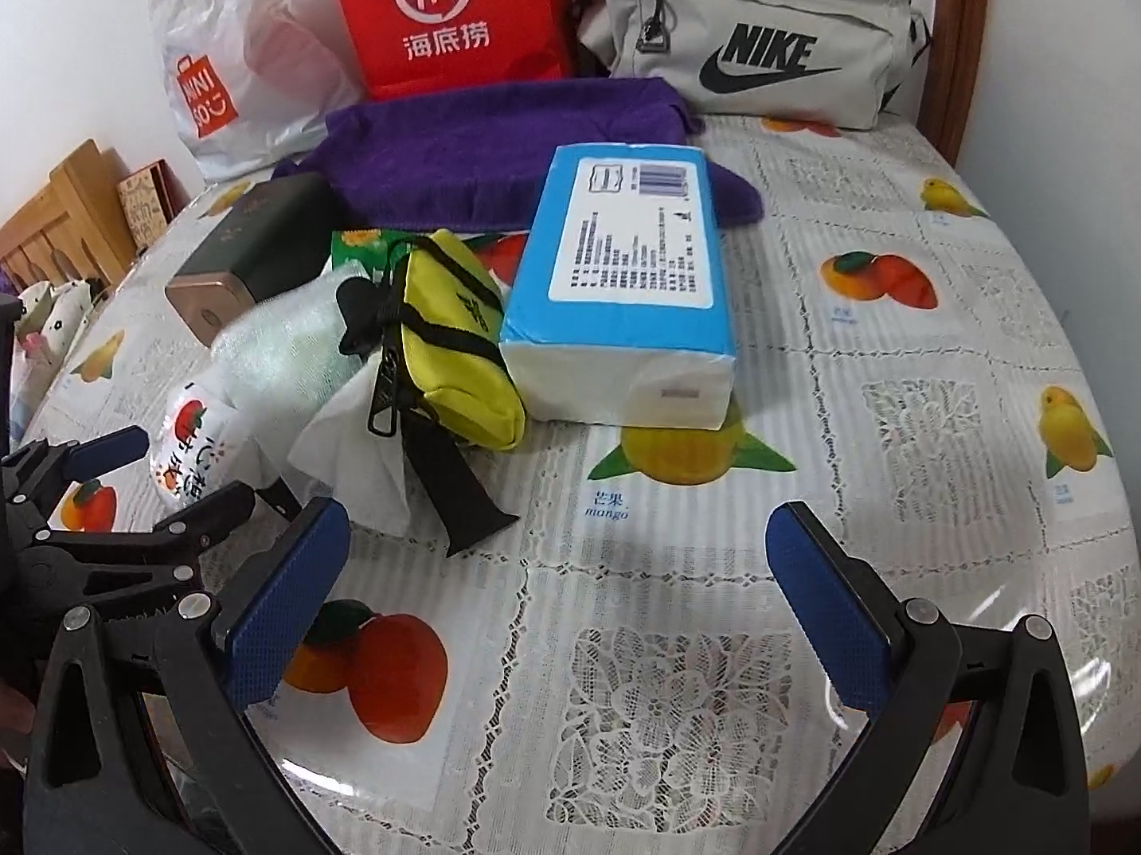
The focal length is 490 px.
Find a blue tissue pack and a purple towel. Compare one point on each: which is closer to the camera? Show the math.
Blue tissue pack: at (617, 314), depth ≈ 18.2 cm
Purple towel: at (458, 159), depth ≈ 40.1 cm
Depths: 18.2 < 40.1
Closer to the camera: blue tissue pack
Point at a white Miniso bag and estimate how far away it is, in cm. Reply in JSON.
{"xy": [250, 80], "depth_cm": 37.7}
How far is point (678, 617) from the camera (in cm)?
15.8
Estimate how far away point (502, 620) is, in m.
0.165
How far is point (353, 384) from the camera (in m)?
0.179
